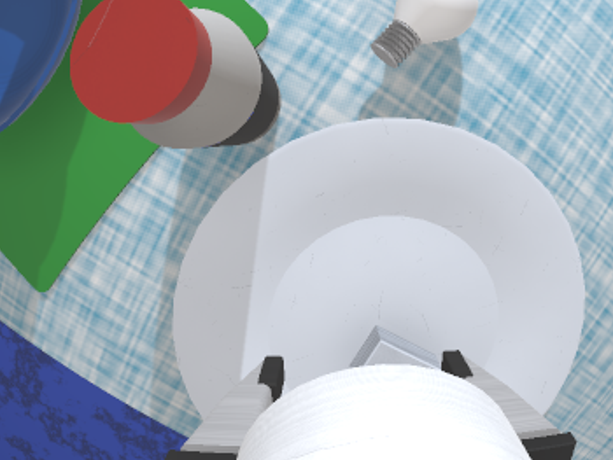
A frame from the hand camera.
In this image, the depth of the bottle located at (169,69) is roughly 8.3 centimetres.
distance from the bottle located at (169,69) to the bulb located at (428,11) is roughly 13.5 centimetres
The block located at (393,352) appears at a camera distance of 21.4 centimetres.
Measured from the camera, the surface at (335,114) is 21.5 centimetres away.
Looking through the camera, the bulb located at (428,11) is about 17.1 centimetres away.
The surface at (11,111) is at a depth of 19.2 centimetres.
